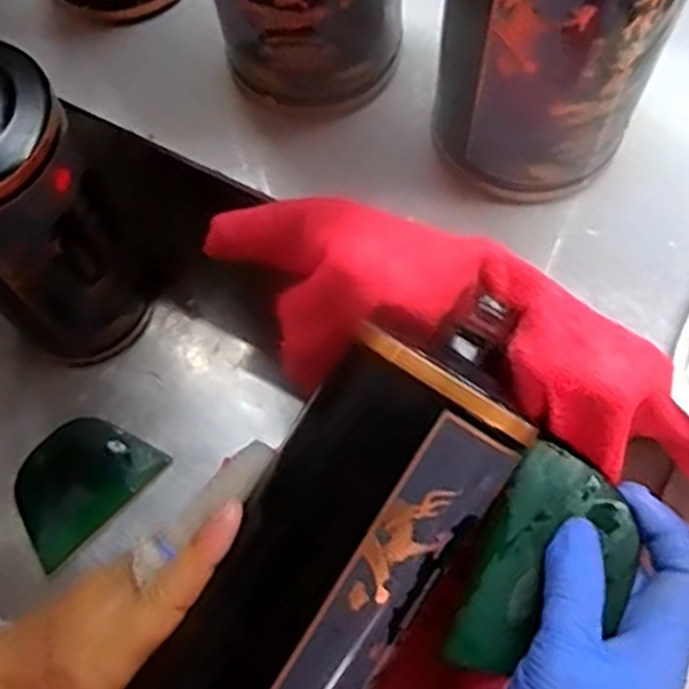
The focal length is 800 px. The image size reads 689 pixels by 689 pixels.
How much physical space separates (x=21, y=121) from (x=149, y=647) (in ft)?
0.673

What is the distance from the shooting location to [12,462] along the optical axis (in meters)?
0.431

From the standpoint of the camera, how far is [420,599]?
28.9cm

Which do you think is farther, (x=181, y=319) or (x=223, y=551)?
(x=181, y=319)

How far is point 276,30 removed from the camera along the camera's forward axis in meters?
0.312

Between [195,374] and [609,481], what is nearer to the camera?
[609,481]

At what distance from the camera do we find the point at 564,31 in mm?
246

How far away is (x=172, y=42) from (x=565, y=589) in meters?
0.294

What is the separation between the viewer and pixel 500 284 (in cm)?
31.4

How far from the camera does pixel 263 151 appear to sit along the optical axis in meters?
0.369

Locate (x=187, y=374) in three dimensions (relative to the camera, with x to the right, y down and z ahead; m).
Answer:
(-0.089, 0.017, 0.447)

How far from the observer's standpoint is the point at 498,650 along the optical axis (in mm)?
303

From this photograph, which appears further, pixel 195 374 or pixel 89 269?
pixel 195 374

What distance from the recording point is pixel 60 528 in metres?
0.413

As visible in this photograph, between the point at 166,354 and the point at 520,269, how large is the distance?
0.724 ft

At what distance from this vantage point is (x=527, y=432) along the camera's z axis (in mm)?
297

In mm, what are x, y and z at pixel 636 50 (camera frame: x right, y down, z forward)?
(93, -93, 258)

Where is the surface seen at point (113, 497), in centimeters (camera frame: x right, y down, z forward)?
(-12.2, 8.1, 41.9)

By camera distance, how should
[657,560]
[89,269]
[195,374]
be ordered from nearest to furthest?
[657,560]
[89,269]
[195,374]

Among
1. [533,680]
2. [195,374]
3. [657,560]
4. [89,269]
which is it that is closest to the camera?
[533,680]

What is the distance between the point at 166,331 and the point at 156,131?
0.125 metres

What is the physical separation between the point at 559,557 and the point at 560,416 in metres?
0.053

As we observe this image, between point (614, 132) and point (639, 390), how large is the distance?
10.2 cm
